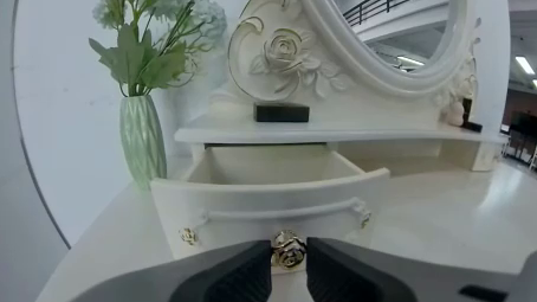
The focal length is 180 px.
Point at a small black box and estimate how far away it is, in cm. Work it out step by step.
Position in the image: (282, 113)
Edges: (253, 113), (309, 113)
Size in pixels = 309 − 253 = 56 px
Actual size ≈ 6.5 cm
Depth = focal length × actual size ÷ size in pixels = 180 × 6.5 ÷ 56 = 20.9 cm
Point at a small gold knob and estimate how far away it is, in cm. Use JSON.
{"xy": [288, 248], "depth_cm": 9.9}
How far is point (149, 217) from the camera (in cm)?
16.5
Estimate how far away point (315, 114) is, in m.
0.31
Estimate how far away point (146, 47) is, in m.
0.15
